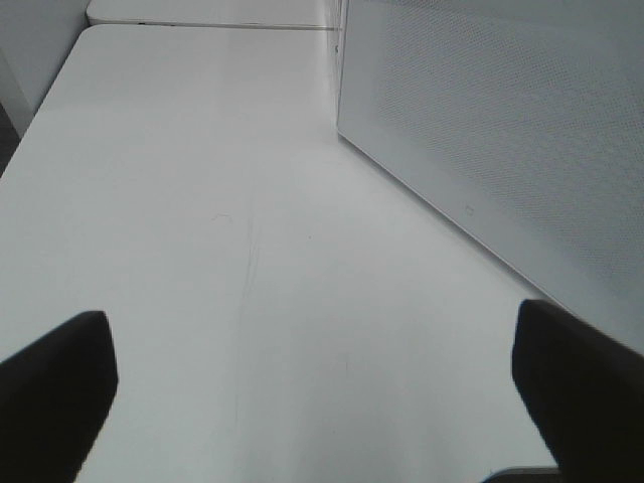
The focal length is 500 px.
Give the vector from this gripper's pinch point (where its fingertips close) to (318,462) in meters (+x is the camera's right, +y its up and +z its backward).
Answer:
(-0.001, -0.127, -0.207)

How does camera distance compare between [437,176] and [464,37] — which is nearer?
[464,37]

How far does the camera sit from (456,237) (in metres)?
0.455

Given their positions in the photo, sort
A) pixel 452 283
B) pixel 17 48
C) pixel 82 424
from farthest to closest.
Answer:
pixel 17 48, pixel 452 283, pixel 82 424

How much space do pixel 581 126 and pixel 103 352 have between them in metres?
0.302

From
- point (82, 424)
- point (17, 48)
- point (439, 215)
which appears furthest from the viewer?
point (17, 48)

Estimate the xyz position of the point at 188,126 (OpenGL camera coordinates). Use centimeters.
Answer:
(-14.6, 10.4, -55.2)

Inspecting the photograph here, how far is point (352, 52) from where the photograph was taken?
458mm

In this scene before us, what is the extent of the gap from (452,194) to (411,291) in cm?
9.4

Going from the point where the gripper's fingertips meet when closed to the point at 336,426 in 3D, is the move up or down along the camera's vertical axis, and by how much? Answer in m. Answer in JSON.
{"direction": "down", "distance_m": 0.110}

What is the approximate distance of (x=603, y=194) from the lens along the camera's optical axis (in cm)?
31.9

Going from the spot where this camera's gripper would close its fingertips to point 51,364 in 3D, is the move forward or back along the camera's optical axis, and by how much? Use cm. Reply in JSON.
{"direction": "back", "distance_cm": 2.7}

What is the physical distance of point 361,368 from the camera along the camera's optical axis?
0.371 metres

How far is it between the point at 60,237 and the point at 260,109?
0.826 ft

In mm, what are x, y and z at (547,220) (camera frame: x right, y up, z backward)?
(166, -1, -364)

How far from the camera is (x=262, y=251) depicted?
0.441 metres

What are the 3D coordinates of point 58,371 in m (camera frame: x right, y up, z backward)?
(-0.050, -0.029, -0.096)

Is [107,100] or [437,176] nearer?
[437,176]

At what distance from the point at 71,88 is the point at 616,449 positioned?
64.5 centimetres

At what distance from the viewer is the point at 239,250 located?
1.448 ft

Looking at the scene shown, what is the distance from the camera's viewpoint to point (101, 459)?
32.6cm

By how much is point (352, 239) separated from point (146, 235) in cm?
18.6

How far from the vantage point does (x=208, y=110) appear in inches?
22.51

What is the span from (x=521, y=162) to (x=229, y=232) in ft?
0.827

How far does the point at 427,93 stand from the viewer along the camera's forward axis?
0.405m

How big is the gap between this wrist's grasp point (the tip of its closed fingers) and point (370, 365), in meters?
0.267

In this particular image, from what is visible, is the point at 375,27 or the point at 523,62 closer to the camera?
the point at 523,62
